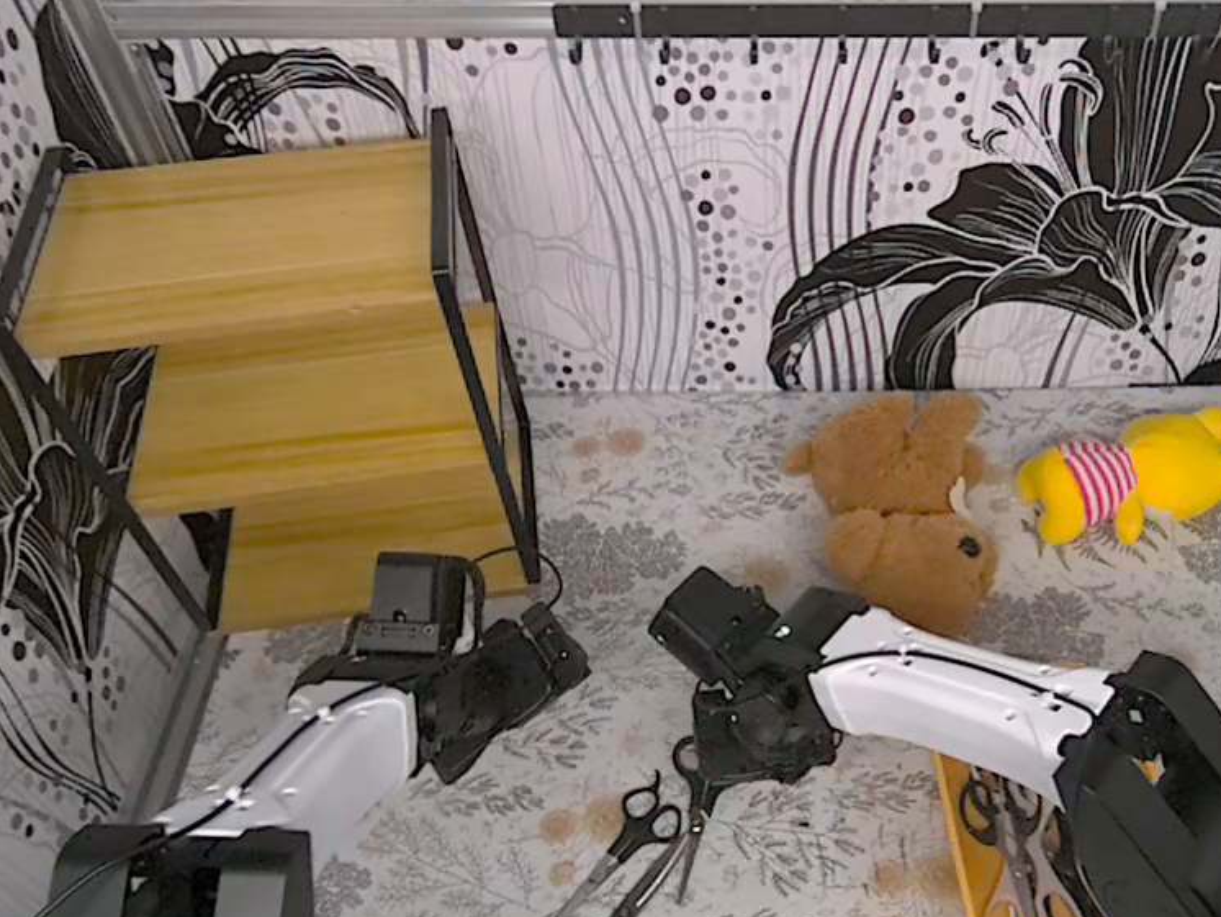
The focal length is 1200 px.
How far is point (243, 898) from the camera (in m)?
0.458
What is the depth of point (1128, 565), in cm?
110.1
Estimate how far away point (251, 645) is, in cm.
105.5
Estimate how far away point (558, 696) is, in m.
0.844
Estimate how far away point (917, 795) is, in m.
0.956
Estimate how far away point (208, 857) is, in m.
0.491
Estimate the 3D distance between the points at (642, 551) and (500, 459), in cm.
20.4
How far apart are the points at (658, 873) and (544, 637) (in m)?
0.206
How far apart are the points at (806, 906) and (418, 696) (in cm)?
37.8
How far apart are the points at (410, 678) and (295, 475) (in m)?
0.366
